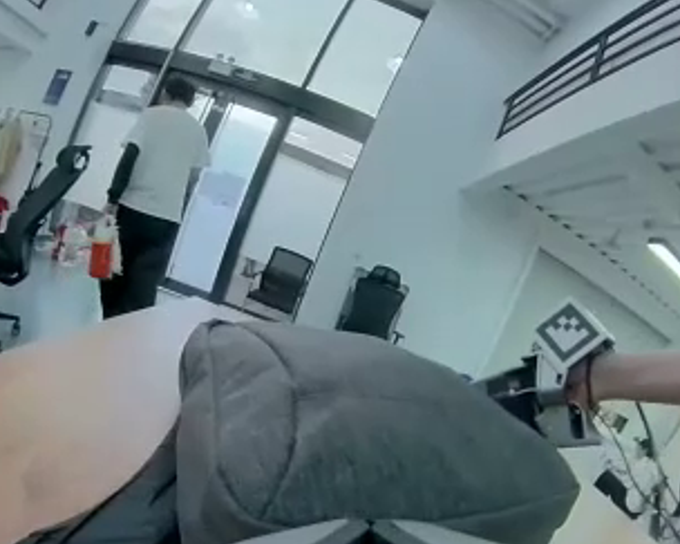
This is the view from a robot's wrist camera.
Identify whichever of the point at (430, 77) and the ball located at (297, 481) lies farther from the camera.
This image doesn't seem to have a ball in it.
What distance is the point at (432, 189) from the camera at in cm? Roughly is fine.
Its depth is about 386 centimetres.
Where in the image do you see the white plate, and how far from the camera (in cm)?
I can't see the white plate here.
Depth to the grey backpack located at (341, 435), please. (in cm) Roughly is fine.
It's about 14 centimetres away.
